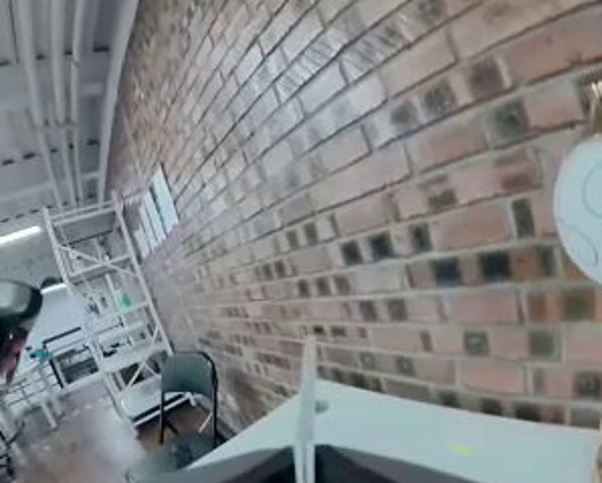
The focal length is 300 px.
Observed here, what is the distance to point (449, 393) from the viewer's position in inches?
18.93

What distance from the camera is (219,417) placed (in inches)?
75.21

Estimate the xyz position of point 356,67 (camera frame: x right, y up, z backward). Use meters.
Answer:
(0.091, 0.294, -0.487)

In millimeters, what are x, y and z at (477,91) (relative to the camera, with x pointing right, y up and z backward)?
(227, 202, -356)

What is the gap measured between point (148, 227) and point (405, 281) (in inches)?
70.08

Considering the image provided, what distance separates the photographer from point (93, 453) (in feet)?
6.20

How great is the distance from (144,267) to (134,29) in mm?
1730

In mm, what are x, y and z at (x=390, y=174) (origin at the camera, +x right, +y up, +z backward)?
(146, 111, -491)

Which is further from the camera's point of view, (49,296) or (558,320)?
(49,296)

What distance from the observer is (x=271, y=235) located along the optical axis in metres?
0.80

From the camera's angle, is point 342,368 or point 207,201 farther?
point 207,201

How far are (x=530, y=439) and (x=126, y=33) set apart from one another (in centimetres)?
213.9

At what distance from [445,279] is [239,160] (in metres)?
0.62

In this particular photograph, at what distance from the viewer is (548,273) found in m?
0.33

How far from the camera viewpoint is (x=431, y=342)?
0.50m

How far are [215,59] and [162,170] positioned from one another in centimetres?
70.1

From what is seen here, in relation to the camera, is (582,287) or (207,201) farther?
(207,201)

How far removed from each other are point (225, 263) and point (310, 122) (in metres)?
0.64

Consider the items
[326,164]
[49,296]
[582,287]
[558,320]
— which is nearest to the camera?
[582,287]

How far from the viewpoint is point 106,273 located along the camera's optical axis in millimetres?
2359

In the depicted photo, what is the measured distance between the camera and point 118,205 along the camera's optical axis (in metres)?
2.42

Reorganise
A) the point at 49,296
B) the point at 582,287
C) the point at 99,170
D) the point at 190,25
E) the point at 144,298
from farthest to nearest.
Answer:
the point at 49,296
the point at 99,170
the point at 144,298
the point at 190,25
the point at 582,287

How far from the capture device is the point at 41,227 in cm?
323.5
